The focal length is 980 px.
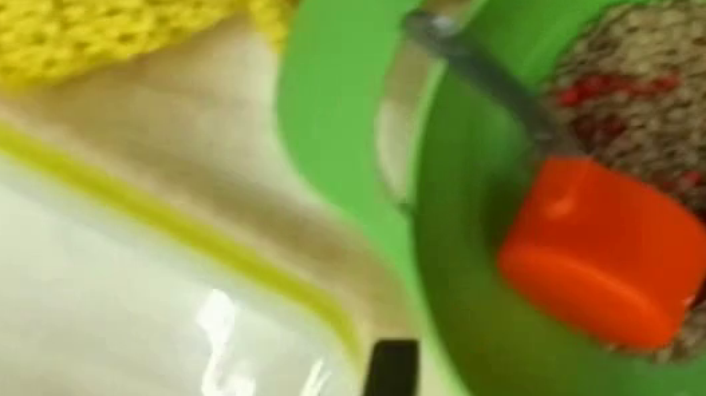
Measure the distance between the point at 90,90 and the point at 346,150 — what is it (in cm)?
13.9

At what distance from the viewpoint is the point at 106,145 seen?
373mm

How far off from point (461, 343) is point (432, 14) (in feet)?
0.304

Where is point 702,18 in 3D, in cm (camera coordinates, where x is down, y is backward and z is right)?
(-5.9, -30.9, 11.3)

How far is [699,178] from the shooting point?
0.321 metres

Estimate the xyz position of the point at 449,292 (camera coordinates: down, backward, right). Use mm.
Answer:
(27, -284, 28)

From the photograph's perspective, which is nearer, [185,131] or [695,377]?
[695,377]

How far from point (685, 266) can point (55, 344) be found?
236 mm

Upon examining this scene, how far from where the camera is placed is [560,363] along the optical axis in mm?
324

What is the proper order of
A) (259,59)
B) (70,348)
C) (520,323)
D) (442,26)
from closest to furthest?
(442,26) < (520,323) < (259,59) < (70,348)

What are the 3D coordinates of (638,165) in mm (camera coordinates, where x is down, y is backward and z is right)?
(-12, -324, 96)

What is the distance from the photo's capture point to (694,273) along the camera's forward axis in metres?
0.278

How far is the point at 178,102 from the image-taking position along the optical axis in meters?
0.366

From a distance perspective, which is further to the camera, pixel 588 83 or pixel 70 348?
pixel 70 348

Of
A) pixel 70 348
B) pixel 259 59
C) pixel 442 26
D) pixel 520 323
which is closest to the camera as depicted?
pixel 442 26

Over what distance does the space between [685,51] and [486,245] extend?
91 mm

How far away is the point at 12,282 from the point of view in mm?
386

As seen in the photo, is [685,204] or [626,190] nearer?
[626,190]

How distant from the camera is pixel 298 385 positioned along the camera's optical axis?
14.57 inches

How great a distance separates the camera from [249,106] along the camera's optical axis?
1.185ft

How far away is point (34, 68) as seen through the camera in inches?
13.47

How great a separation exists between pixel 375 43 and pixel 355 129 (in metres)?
0.023

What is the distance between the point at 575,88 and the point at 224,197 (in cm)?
13.3
